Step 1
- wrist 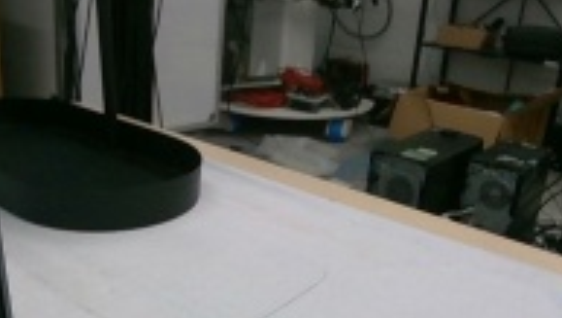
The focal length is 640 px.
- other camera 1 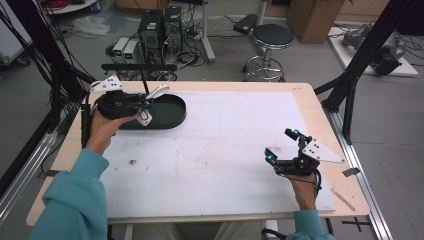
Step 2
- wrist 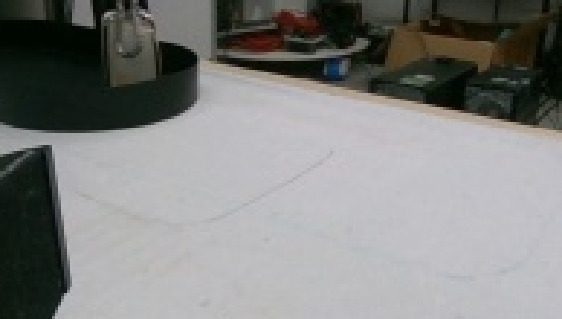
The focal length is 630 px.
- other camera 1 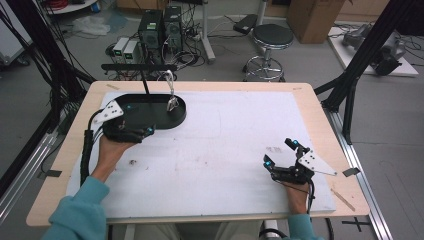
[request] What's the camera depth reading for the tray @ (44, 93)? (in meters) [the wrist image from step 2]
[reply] The tray @ (44, 93) sits about 0.40 metres away.
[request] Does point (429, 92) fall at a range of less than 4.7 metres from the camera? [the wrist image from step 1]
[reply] yep
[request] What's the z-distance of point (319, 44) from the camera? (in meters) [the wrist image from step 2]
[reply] That's 3.13 metres.
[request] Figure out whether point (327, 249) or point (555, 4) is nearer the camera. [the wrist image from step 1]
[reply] It's point (327, 249).
